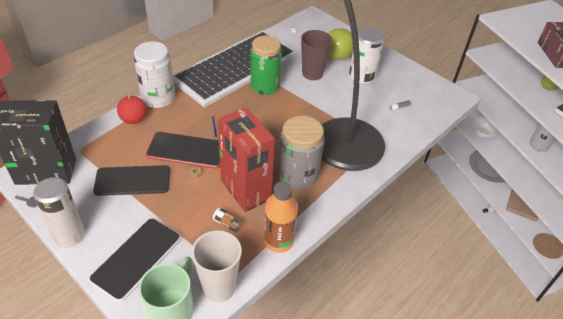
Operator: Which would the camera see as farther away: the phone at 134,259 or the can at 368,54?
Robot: The can.
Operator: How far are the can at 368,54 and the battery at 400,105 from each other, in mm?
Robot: 139 mm.
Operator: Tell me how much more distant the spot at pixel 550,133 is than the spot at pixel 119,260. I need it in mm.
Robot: 786 mm.
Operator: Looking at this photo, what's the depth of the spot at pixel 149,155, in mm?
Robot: 1086 mm.
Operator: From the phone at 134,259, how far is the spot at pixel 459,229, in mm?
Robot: 1501 mm.
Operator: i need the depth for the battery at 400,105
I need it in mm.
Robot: 1225 mm.
